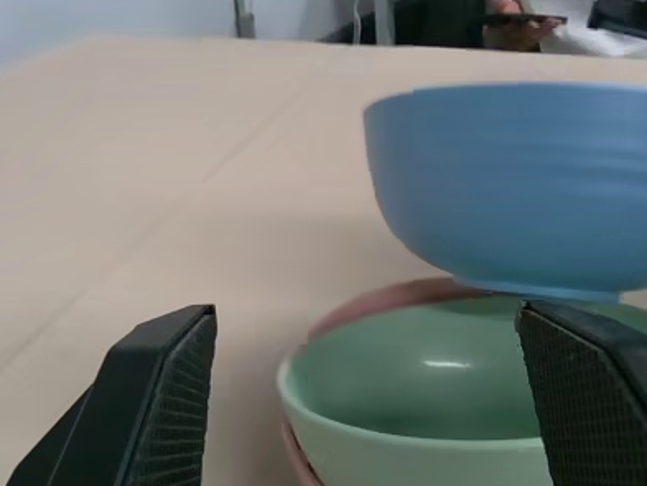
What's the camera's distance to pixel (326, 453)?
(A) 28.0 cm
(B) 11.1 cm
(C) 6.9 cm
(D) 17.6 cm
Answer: D
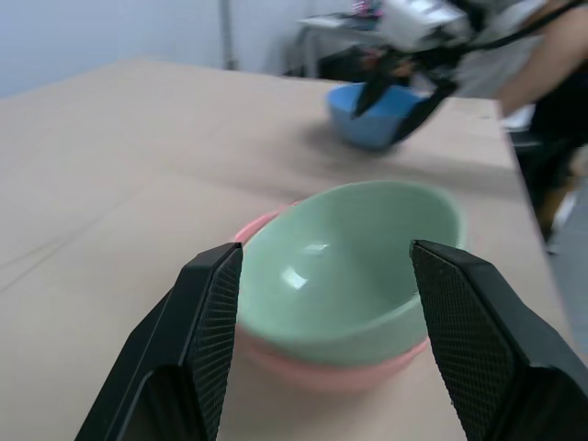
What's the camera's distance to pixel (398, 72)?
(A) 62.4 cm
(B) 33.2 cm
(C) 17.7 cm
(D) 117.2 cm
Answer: B
